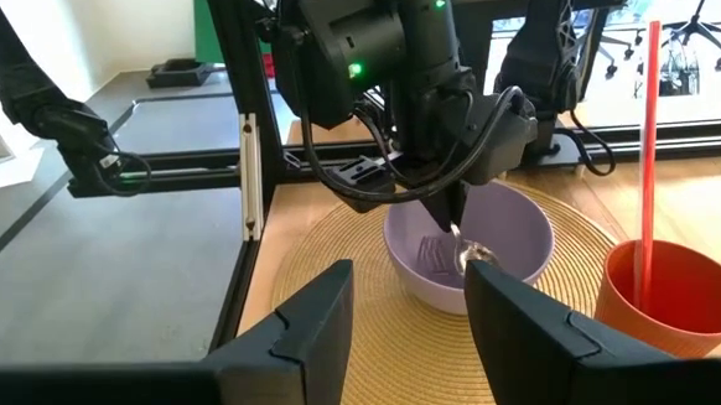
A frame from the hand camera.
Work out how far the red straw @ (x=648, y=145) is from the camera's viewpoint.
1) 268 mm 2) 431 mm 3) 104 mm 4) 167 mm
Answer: 1
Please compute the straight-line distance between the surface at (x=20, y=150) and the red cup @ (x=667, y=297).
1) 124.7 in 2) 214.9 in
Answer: 1
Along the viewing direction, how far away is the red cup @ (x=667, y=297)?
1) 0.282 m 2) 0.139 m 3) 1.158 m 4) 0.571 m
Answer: 1
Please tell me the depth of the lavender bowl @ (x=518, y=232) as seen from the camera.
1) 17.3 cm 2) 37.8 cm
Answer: 2
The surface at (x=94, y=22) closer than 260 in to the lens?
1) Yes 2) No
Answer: 1
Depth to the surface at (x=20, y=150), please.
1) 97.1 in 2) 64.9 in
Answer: 1
